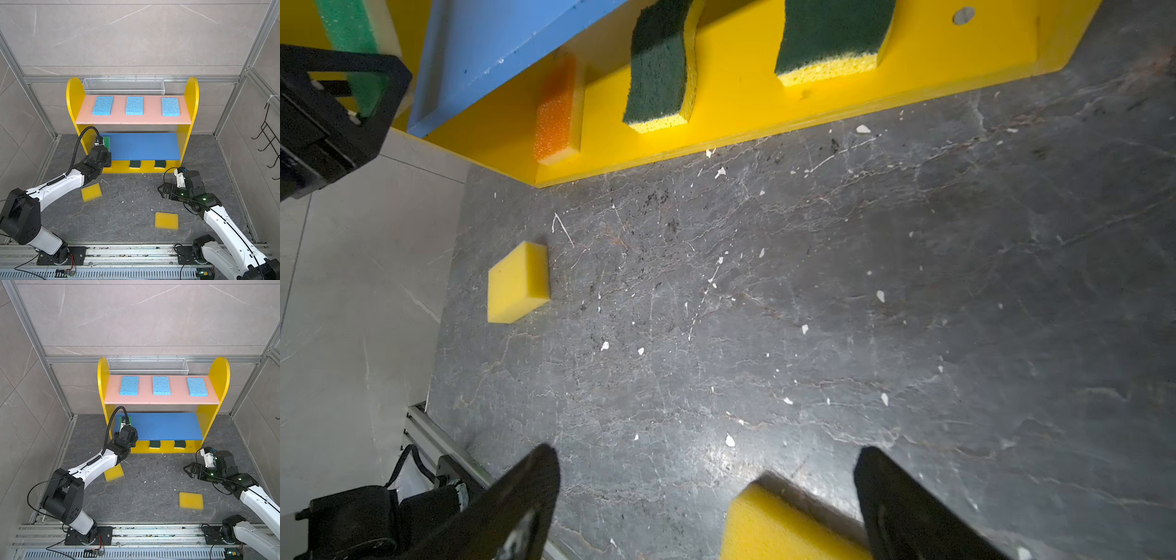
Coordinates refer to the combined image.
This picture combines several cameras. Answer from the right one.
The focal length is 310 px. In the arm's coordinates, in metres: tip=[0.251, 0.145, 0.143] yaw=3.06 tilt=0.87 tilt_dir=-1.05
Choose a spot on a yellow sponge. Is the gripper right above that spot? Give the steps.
Yellow sponge: at (769, 529)
Spot straight below the gripper: (819, 400)
Error right in the picture ~ -0.029 m
Error up in the picture ~ -0.067 m
Picture right, in the arm's axes = (cos(yaw), sin(yaw)) = (cos(3.06), sin(3.06)) = (-0.997, 0.082)
Picture up, in the arm's axes = (-sin(yaw), cos(yaw)) = (-0.082, -0.997)
Move = error right * picture right + error up * picture up = -0.029 * (-0.997, 0.082) + (-0.067) * (-0.082, -0.997) = (0.034, 0.064) m
Target = tip + move = (0.251, 0.145) + (0.034, 0.064) = (0.285, 0.209) m
Length of the move = sqrt(0.034**2 + 0.064**2) = 0.072 m
Lined up (within 0.02 m)? 0.072 >= 0.02, so no
